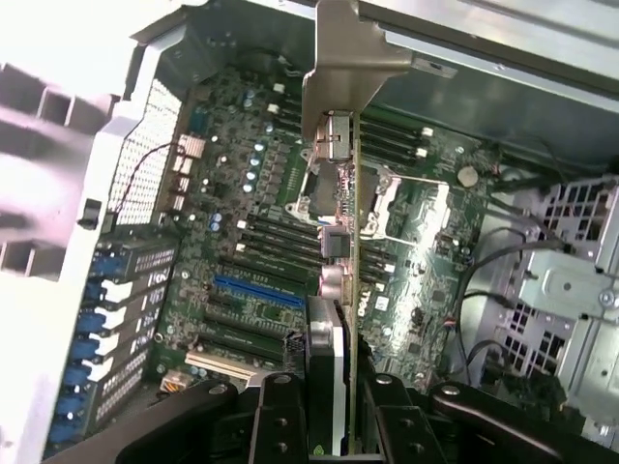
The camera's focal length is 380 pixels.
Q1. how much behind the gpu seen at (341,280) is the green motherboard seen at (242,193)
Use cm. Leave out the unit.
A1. 23.3

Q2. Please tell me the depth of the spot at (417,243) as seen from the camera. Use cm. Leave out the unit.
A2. 37.7

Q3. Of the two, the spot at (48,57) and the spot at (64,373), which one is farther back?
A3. spot at (48,57)

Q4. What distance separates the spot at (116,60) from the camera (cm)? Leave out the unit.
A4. 39.0

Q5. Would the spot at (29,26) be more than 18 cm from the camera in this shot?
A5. yes

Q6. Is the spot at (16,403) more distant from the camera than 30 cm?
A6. yes

